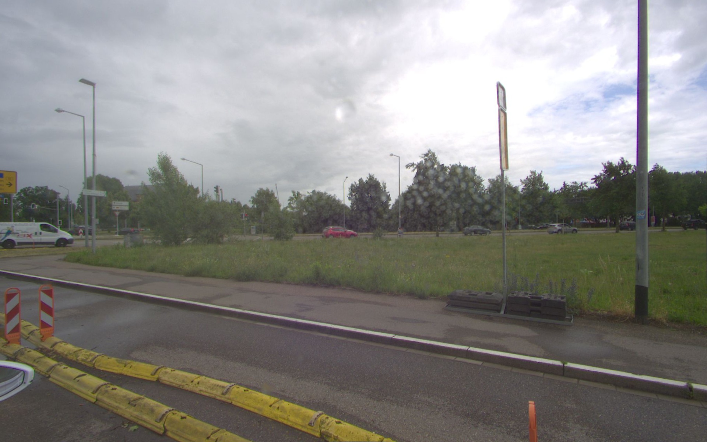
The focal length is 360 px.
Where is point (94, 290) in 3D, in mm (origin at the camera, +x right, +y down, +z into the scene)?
(-6660, 1534, 9271)

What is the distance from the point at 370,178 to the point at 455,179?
2416 cm

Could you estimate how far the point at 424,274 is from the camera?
28.0 feet

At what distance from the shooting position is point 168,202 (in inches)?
936

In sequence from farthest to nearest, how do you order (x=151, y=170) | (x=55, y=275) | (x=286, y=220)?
(x=286, y=220), (x=151, y=170), (x=55, y=275)

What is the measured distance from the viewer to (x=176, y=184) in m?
24.4

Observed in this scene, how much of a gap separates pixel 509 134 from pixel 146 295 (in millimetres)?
7957

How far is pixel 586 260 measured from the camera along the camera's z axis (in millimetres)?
14909

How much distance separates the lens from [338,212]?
243ft

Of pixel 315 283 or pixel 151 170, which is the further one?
pixel 151 170

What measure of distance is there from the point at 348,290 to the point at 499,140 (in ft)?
14.3

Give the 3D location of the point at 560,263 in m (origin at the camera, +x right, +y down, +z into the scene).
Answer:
(7.69, 1.29, 13.48)

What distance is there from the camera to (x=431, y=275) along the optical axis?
882 cm

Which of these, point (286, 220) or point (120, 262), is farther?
point (286, 220)

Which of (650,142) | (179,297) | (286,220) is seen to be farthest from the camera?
(286,220)

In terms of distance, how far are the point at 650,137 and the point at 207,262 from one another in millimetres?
10780

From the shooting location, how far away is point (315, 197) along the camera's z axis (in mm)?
65398

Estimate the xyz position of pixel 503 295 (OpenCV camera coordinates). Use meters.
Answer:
(2.62, 1.13, 6.31)

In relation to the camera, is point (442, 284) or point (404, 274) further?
point (404, 274)

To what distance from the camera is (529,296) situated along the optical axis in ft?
18.5

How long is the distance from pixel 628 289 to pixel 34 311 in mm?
11851

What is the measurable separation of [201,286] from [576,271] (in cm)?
1084

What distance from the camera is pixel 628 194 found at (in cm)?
5129
